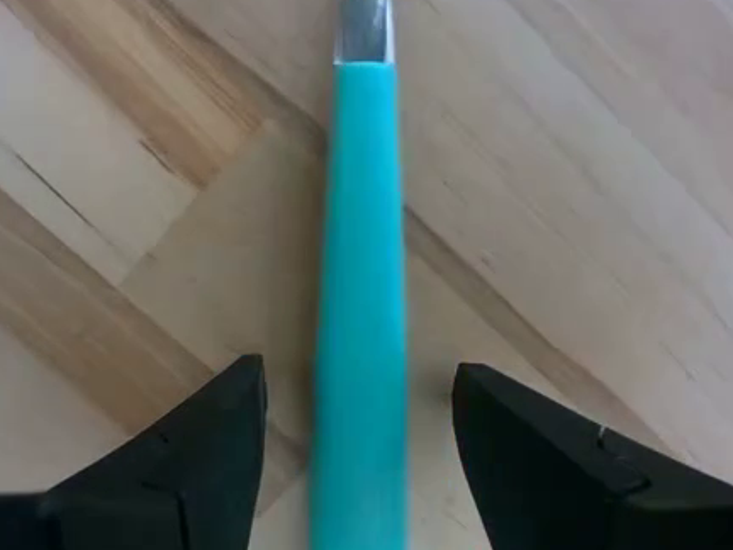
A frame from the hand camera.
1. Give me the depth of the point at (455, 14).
Around 10.8 centimeters.
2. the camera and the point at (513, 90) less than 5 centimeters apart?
Nope.
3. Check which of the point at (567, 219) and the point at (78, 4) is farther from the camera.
The point at (567, 219).
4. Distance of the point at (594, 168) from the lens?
Around 11.7 centimeters.
